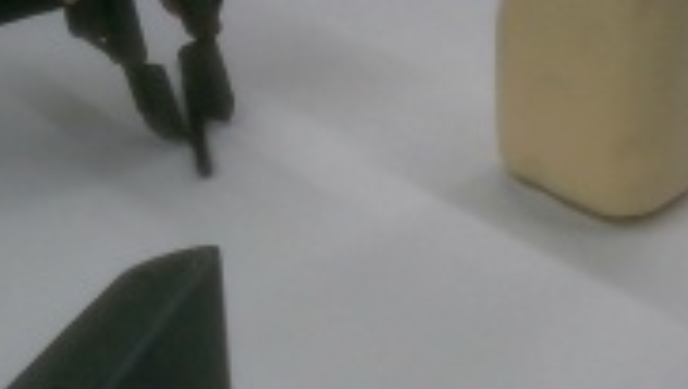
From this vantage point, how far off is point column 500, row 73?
around 34.0 cm
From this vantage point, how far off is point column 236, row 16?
around 57.2 cm
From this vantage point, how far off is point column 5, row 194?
around 39.2 cm
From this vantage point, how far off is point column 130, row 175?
around 39.6 cm
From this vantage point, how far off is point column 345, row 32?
around 52.8 cm
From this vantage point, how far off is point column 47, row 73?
around 51.0 cm
